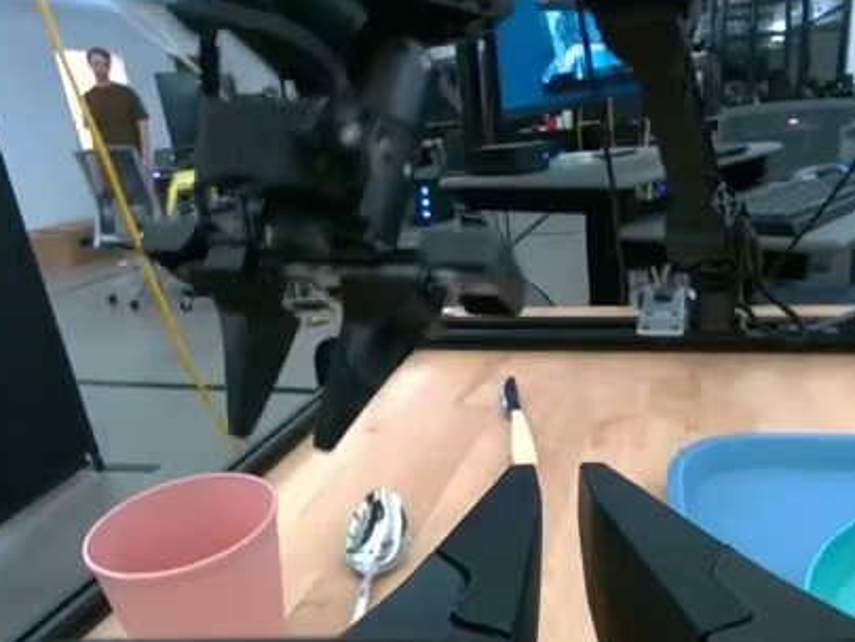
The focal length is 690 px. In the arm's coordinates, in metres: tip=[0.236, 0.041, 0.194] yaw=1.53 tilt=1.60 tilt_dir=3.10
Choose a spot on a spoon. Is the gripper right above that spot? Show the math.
Spoon: at (372, 533)
Going straight down, the gripper lands: below the picture
Gap right in the picture ≈ -0.100 m
Gap up in the picture ≈ 0.289 m
Picture right, in the arm's axes = (cos(yaw), sin(yaw)) = (cos(1.53), sin(1.53)) = (0.041, 0.999)
Picture up, in the arm's axes = (-sin(yaw), cos(yaw)) = (-0.999, 0.041)
Move = gap right × picture right + gap up × picture up = -0.100 × (0.041, 0.999) + 0.289 × (-0.999, 0.041) = (-0.293, -0.088) m
Target = tip + move = (0.236, 0.041) + (-0.293, -0.088) = (-0.057, -0.047) m
Distance to move = √((-0.293)² + (-0.088)²) = 0.306 m
Lined up (within 0.02 m)? 0.306 ≥ 0.02, so no
